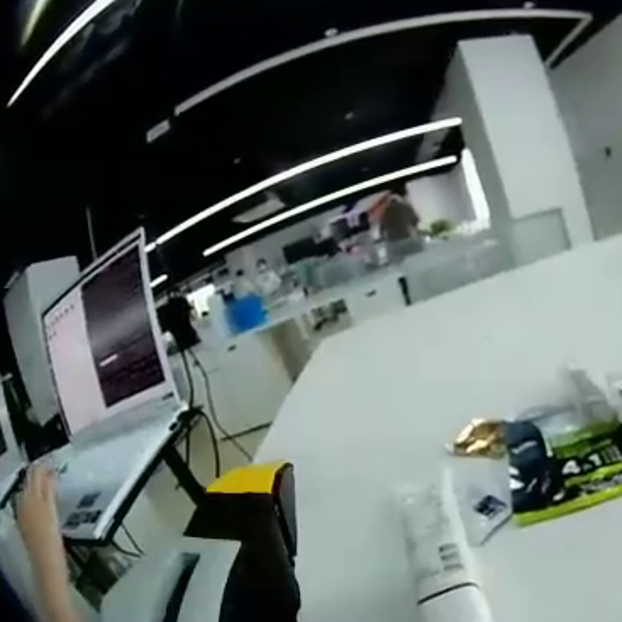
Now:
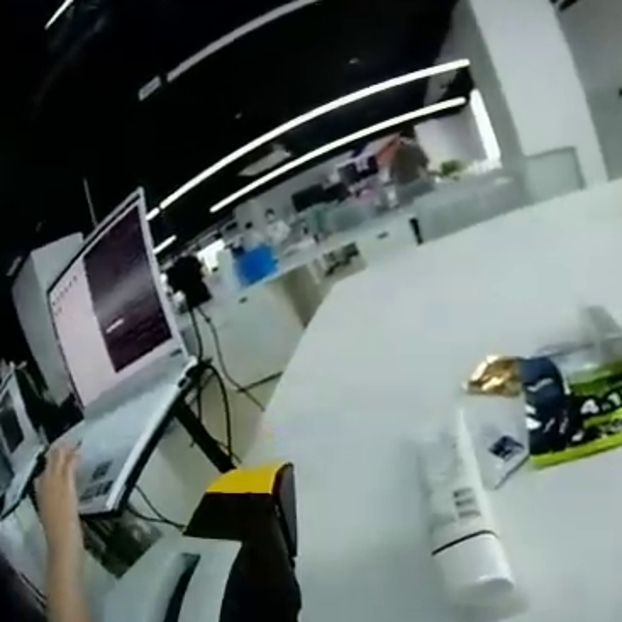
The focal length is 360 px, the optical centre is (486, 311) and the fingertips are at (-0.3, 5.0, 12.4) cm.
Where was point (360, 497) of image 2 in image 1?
[348, 549]
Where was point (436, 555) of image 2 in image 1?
[421, 604]
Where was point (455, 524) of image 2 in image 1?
[439, 576]
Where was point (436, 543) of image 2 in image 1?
[421, 593]
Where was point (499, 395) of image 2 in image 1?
[483, 457]
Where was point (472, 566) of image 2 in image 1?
[456, 616]
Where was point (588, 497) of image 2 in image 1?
[569, 551]
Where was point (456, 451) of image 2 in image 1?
[442, 509]
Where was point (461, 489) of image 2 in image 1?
[446, 544]
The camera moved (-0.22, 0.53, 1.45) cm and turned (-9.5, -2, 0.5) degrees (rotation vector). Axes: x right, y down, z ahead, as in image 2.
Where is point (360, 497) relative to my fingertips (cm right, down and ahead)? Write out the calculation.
In image 1: (348, 549)
Lens distortion: too large to triangulate
Depth ≈ 26.2 cm
Right of the camera ≈ -10.8 cm
Down from the camera ≈ 15.7 cm
Offset = (right, down, depth) − fingertips = (-10.8, 15.7, 26.2) − (-0.3, 5.0, 12.4) = (-10.5, 10.7, 13.8) cm
If I closed now, would that point be between the fingertips? no
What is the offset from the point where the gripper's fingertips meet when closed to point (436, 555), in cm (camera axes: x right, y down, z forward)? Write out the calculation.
In image 1: (421, 604)
Lens distortion: too large to triangulate
Depth ≈ 17.4 cm
Right of the camera ≈ -3.0 cm
Down from the camera ≈ 14.2 cm
Offset = (right, down, depth) − fingertips = (-3.0, 14.2, 17.4) − (-0.3, 5.0, 12.4) = (-2.7, 9.2, 5.0) cm
If I closed now, would that point be between the fingertips? no
